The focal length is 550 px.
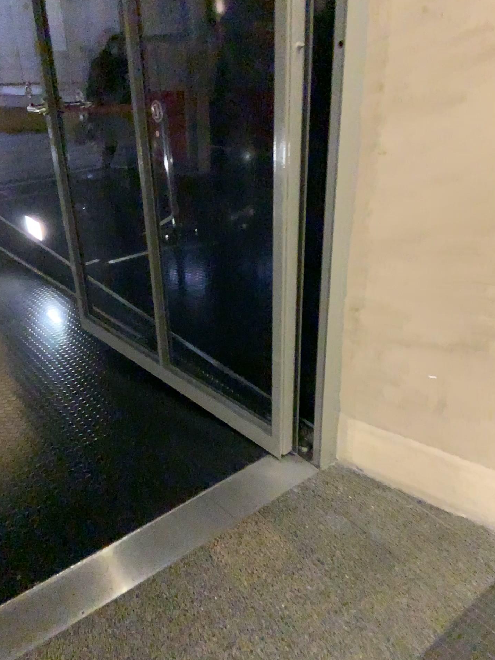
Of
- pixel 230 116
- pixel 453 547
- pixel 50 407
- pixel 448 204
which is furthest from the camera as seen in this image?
pixel 50 407

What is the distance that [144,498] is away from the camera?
5.81ft

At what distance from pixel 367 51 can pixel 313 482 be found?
1.27 meters

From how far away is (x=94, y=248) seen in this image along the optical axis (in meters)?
2.87

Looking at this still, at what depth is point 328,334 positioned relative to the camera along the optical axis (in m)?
1.67

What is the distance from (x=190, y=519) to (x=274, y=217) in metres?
0.94

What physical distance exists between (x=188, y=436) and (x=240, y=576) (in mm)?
648

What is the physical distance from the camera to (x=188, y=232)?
75.4 inches

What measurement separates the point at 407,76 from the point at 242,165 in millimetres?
612

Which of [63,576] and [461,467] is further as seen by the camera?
[461,467]

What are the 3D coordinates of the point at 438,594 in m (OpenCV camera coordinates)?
(0.49, 0.69, 1.44)

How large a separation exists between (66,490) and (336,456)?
902 mm

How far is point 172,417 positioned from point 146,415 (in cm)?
11

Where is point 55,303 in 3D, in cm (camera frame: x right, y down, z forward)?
(-117, -16, 338)

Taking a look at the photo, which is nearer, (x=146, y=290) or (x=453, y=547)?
(x=453, y=547)

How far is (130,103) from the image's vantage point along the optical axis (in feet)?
6.09

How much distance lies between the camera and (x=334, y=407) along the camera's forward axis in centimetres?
181

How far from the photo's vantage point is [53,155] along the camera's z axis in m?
2.41

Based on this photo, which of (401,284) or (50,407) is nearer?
(401,284)

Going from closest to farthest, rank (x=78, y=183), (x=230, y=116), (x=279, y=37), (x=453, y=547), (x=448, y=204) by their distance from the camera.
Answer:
1. (x=448, y=204)
2. (x=279, y=37)
3. (x=453, y=547)
4. (x=230, y=116)
5. (x=78, y=183)

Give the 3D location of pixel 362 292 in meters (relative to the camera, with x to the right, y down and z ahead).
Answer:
(0.33, -0.11, 1.57)

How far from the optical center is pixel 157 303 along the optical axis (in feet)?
7.29

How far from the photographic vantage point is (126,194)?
2.31m
